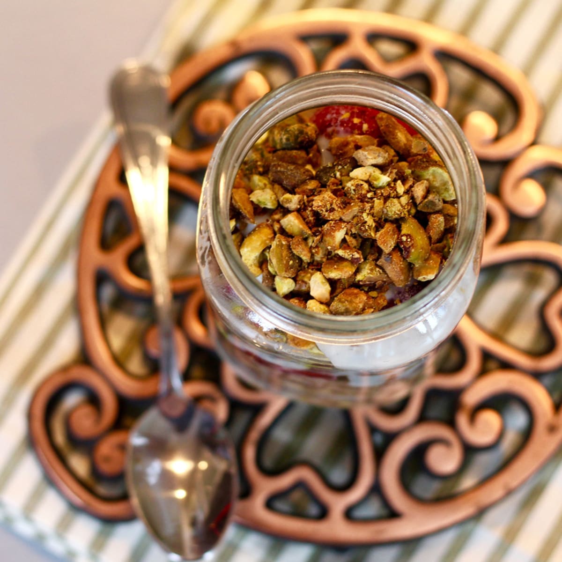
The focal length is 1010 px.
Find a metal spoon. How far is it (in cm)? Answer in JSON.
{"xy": [174, 425], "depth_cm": 31.2}
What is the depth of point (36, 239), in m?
0.331
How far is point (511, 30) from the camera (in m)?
0.332
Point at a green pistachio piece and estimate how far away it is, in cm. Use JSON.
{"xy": [413, 241], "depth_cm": 24.0}
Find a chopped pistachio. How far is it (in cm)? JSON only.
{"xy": [256, 246], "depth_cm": 24.6}
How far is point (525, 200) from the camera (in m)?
0.314
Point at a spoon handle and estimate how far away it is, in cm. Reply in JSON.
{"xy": [149, 190], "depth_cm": 31.5}
